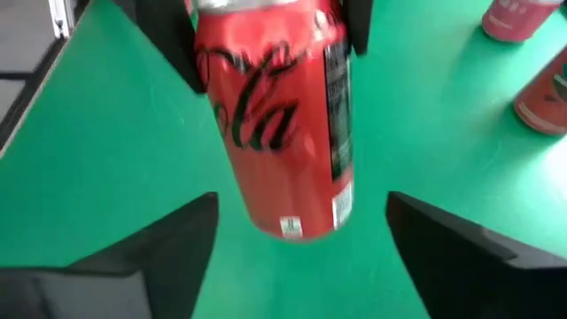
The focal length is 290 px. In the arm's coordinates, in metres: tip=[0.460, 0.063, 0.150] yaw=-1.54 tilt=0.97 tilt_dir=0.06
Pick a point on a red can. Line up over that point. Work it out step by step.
Red can: at (279, 124)
Spot straight below the gripper: (302, 286)
Offset right in the image ≈ -0.011 m
Offset up in the image ≈ 0.023 m
Image right, in the arm's axes = (cos(yaw), sin(yaw)) = (cos(-1.54), sin(-1.54)) = (0.031, -1.000)
Image up, in the arm's axes = (-sin(yaw), cos(yaw)) = (1.000, 0.031)
Move = offset right · image right + offset up · image up = -0.011 · (0.031, -1.000) + 0.023 · (1.000, 0.031) = (0.023, 0.012) m
Goal = tip + move = (0.460, 0.063) + (0.023, 0.012) = (0.483, 0.075) m
Length of the move = √(0.023² + 0.012²) = 0.026 m
Lined up to begin with (within 0.02 m)? 0.026 ≥ 0.02, so no
